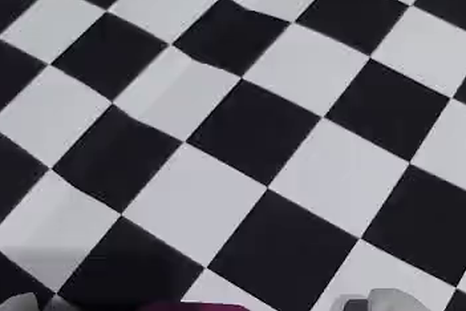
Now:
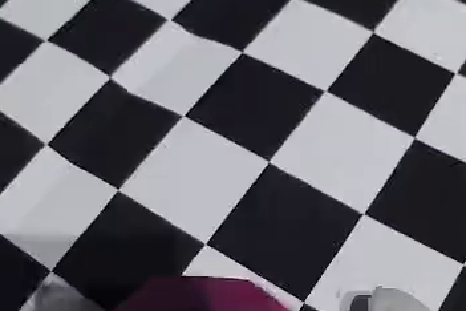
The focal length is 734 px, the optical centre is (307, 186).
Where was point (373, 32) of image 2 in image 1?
[370, 57]
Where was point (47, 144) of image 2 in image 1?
[50, 168]
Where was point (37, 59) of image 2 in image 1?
[41, 83]
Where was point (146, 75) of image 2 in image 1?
[147, 100]
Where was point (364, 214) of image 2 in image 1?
[360, 239]
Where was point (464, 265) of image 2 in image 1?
[456, 287]
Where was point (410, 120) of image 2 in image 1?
[406, 145]
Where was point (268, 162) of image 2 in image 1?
[267, 188]
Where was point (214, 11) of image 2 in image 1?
[213, 35]
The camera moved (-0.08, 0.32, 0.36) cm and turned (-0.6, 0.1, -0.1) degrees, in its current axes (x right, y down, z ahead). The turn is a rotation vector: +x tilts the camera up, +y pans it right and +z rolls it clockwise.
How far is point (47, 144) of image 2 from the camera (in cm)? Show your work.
Same point in image 1: (50, 168)
Lens distortion: too large to triangulate
Depth by eye ≈ 13.8 cm
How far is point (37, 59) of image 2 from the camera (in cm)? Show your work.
Same point in image 1: (41, 83)
Lens distortion: too large to triangulate
Depth by eye ≈ 15.0 cm
